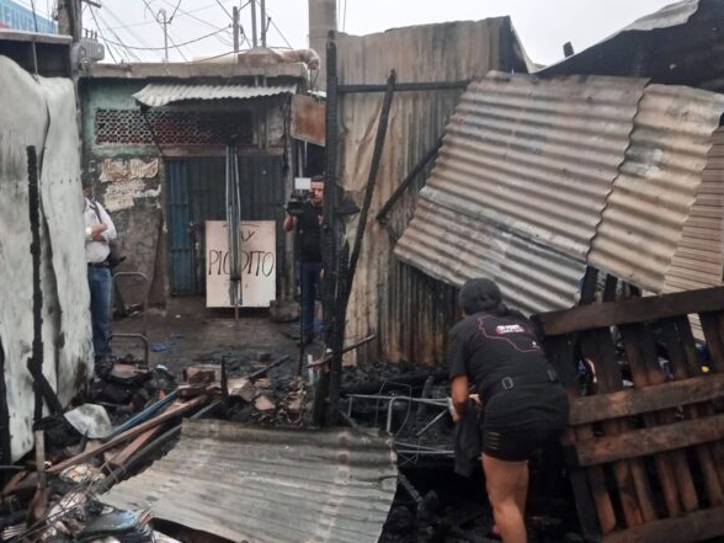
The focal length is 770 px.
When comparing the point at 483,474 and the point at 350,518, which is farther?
the point at 483,474

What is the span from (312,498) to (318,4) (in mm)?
14447

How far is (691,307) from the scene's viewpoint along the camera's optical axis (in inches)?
201

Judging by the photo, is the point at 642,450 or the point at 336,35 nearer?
the point at 642,450

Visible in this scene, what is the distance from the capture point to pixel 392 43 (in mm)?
6670

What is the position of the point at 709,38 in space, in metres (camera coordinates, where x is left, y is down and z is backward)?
(-2.01, -1.34, -4.64)

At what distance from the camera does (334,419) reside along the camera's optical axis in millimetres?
5641

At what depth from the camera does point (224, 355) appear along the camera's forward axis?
9719 mm

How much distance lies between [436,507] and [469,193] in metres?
2.34

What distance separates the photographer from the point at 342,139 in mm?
6713

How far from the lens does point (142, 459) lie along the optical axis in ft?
18.2

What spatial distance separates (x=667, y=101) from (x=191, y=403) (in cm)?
409

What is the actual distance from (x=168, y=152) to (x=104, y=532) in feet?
29.7

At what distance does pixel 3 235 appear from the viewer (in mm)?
5400

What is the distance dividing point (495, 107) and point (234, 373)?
4.27 m

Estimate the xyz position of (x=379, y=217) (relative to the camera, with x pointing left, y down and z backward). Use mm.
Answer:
(-151, -468, -6745)

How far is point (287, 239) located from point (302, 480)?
7.96 metres

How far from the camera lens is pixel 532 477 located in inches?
216

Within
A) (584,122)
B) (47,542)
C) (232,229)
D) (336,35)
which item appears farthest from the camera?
(232,229)

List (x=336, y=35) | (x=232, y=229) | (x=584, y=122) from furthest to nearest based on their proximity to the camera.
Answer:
(x=232, y=229) > (x=336, y=35) > (x=584, y=122)

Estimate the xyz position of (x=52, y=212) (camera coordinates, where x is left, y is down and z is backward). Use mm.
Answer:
(2644, -505, -6489)

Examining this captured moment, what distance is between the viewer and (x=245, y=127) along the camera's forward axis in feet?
40.7
